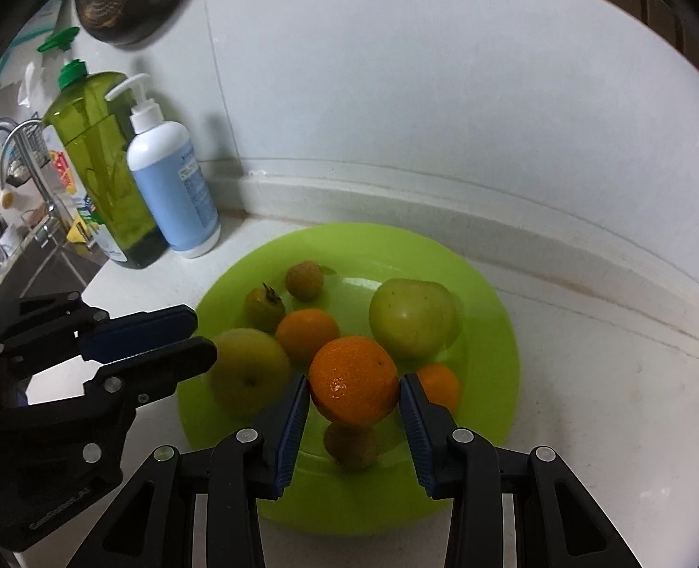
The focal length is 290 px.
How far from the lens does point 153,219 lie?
0.24 m

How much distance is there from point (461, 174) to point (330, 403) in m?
0.19

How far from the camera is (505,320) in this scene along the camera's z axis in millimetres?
166

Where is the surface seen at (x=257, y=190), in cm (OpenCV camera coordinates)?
(-9.1, -9.4, 26.7)

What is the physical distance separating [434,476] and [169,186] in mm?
252

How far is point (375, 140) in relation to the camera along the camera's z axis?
0.673 feet

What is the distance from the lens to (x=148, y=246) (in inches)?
9.81

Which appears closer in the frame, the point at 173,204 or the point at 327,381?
the point at 327,381

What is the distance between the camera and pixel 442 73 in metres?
0.15

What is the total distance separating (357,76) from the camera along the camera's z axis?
0.17 metres

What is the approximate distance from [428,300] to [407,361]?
44 mm

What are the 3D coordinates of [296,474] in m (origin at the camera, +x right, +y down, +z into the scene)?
(-0.028, 0.098, 0.124)

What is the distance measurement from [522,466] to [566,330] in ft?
0.56

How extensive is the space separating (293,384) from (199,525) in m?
0.12

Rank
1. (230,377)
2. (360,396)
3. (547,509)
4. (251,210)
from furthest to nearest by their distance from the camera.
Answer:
1. (251,210)
2. (230,377)
3. (360,396)
4. (547,509)

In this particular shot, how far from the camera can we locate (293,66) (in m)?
0.17

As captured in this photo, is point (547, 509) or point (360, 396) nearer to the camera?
point (547, 509)

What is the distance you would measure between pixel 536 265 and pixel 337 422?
208 mm

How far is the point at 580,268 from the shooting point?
0.623ft

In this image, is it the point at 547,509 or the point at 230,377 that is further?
the point at 230,377

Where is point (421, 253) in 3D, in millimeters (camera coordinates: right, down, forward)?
(54, -24, 215)

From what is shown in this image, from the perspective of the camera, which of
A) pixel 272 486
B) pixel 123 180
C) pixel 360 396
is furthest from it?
pixel 123 180

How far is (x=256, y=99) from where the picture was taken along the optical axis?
0.20 meters
